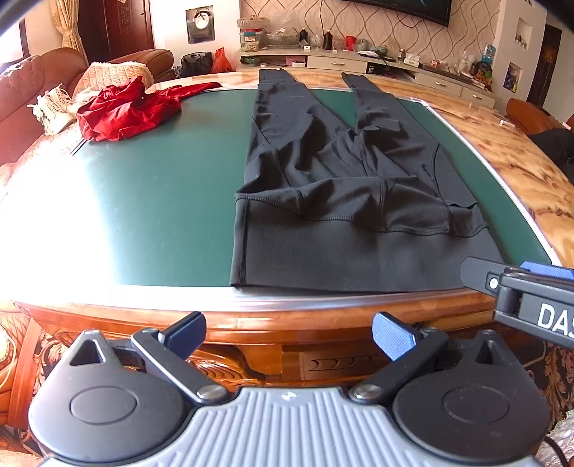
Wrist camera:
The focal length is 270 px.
What's the distance from my viewpoint to pixel (345, 422)? Tell me briefly.
50 millimeters or so.
At which pixel can you see a crumpled red garment, and how far away, in millimeters?
(126, 108), 389 millimeters
what's the real distance pixel (299, 89) to pixel (327, 211)
Tell me briefly.
roughly 432 millimeters
What is the depth value of the green mat at (158, 187)? Answer in a sentence.
It's about 308 millimeters away.
